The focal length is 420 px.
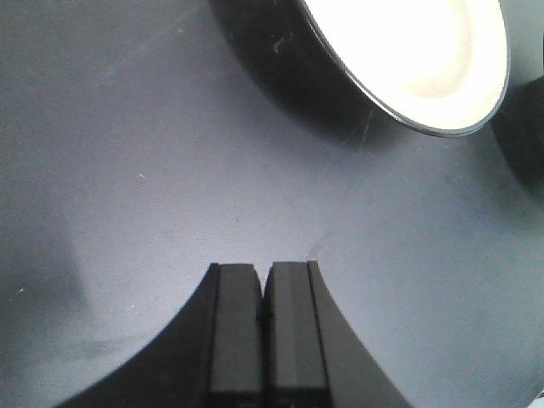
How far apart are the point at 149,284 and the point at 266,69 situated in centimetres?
14.5

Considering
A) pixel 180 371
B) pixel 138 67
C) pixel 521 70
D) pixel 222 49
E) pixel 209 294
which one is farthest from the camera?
pixel 521 70

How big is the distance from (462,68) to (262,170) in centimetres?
18.5

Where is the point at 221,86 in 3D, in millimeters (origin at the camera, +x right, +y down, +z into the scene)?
(-24, -58, 241)

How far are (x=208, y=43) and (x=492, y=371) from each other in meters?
0.302

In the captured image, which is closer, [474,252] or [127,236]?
[127,236]

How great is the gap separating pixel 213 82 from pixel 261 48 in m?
0.043

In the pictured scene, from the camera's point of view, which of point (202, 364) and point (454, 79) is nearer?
point (202, 364)

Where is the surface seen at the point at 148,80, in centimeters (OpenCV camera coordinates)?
(-5.9, -5.5, 21.7)

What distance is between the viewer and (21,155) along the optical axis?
178 millimetres

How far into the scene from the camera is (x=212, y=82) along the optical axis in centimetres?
23.8

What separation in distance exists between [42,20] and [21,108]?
45 millimetres

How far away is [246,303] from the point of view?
90mm

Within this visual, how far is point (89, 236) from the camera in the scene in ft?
0.612

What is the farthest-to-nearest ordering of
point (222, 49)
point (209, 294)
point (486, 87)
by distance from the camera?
point (486, 87) → point (222, 49) → point (209, 294)

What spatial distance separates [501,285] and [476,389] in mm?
91

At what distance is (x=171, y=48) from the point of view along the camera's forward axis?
22.9 centimetres

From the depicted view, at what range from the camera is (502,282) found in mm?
347

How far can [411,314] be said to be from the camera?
0.281 metres

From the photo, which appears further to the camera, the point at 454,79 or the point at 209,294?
the point at 454,79

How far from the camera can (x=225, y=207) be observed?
22.6cm

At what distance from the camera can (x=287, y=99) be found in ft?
0.864

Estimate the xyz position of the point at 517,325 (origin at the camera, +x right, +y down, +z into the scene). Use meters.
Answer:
(0.205, 0.112, 0.343)
